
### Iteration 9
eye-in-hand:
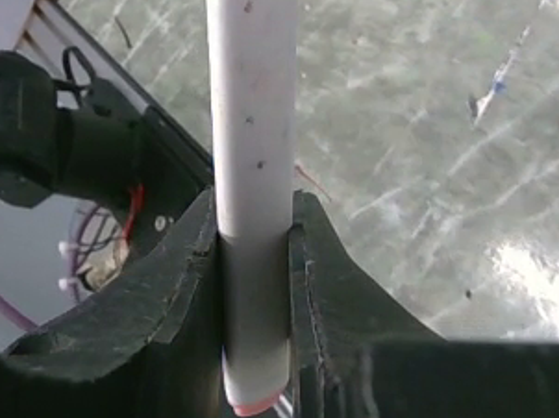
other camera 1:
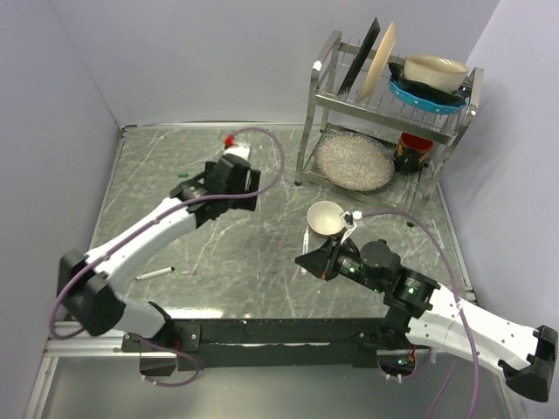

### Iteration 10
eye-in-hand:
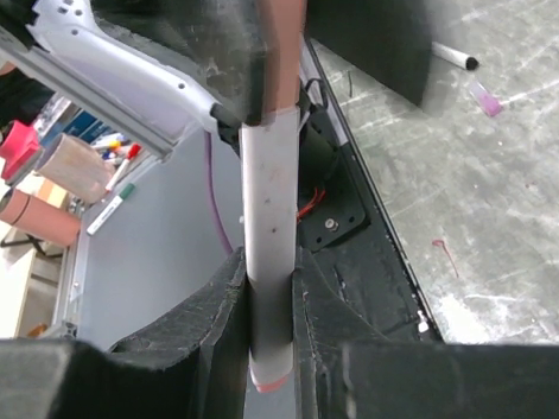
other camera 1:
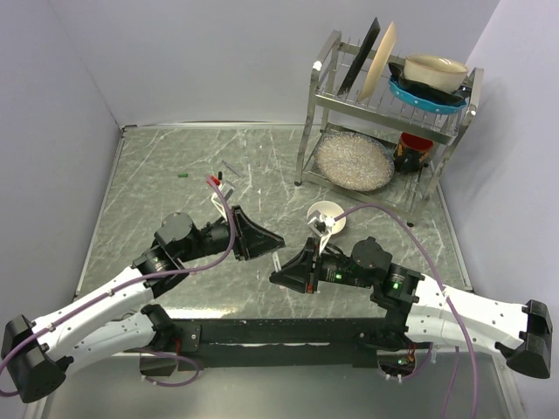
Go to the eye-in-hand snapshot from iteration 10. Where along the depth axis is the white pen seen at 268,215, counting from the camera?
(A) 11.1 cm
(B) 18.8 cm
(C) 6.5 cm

A

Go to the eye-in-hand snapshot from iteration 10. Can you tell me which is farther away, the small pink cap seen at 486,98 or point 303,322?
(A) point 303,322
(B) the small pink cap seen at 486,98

B

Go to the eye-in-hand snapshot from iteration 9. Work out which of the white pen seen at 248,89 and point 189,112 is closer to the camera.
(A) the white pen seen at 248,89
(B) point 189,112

A

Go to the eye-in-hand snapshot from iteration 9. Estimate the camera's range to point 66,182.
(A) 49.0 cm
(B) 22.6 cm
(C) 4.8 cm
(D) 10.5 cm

A

